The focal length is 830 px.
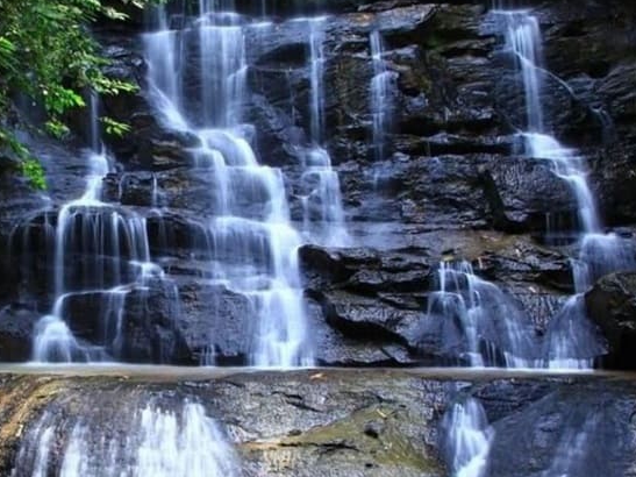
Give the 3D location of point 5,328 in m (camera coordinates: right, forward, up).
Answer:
(-3.21, 8.45, -0.93)

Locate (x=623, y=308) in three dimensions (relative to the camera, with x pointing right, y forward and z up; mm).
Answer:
(2655, 7278, -611)

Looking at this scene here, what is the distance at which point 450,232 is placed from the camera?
10.4 metres

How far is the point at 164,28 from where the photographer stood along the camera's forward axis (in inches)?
570

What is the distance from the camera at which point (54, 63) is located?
708 centimetres

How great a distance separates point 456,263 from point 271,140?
4.78m

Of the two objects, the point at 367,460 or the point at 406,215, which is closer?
the point at 367,460

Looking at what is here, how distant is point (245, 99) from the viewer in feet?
44.1

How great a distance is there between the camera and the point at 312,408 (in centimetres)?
564

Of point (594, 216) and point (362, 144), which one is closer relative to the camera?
point (594, 216)

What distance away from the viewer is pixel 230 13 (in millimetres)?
15086

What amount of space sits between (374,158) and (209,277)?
4207 millimetres

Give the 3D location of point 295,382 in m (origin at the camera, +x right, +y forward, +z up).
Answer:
(-0.16, 5.93, -1.03)

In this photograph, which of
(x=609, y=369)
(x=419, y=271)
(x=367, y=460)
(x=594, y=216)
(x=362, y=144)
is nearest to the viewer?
(x=367, y=460)

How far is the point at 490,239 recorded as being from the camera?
33.2ft

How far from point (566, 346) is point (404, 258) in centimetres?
197

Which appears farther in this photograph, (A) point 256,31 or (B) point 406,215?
(A) point 256,31

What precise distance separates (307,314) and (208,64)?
6723 millimetres

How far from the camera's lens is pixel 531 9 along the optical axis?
14560 mm

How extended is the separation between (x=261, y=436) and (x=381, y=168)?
676 centimetres

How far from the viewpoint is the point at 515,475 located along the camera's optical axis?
5.14 m

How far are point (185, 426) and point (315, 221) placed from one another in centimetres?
578

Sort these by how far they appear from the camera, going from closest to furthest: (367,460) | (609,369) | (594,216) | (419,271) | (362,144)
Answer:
(367,460), (609,369), (419,271), (594,216), (362,144)
